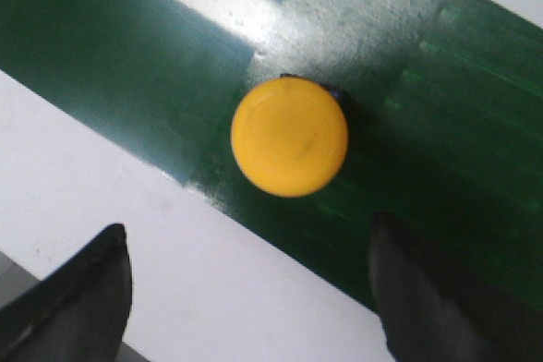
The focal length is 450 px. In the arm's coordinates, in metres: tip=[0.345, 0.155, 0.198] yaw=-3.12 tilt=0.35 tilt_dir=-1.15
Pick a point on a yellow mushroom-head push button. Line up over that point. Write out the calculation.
Yellow mushroom-head push button: pixel (289, 130)
Spot straight below the gripper: (285, 186)
Error right in the picture ≈ 0.008 m
Error up in the picture ≈ 0.030 m
Picture right, in the arm's axes = (cos(yaw), sin(yaw)) = (cos(-3.12), sin(-3.12)) = (-1.000, -0.022)
Picture up, in the arm's axes = (-sin(yaw), cos(yaw)) = (0.022, -1.000)
Move = error right * picture right + error up * picture up = 0.008 * (-1.000, -0.022) + 0.030 * (0.022, -1.000) = (-0.007, -0.030) m
New position = tip + move = (0.345, 0.155) + (-0.007, -0.030) = (0.338, 0.125) m
Length of the move = sqrt((-0.007)^2 + (-0.030)^2) = 0.031 m
Lined up before the move (within 0.02 m)? 0.031 >= 0.02, so no
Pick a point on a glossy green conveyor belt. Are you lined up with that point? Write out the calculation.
Glossy green conveyor belt: pixel (72, 4)
Spot straight below the gripper: (285, 186)
Error right in the picture ≈ -0.108 m
Error up in the picture ≈ 0.095 m
Picture right, in the arm's axes = (cos(yaw), sin(yaw)) = (cos(-3.12), sin(-3.12)) = (-1.000, -0.022)
Picture up, in the arm's axes = (-sin(yaw), cos(yaw)) = (0.022, -1.000)
Move = error right * picture right + error up * picture up = -0.108 * (-1.000, -0.022) + 0.095 * (0.022, -1.000) = (0.110, -0.093) m
New position = tip + move = (0.345, 0.155) + (0.110, -0.093) = (0.455, 0.062) m
Length of the move = sqrt(0.110^2 + (-0.093)^2) = 0.144 m
Lined up (within 0.02 m)? 0.144 >= 0.02, so no
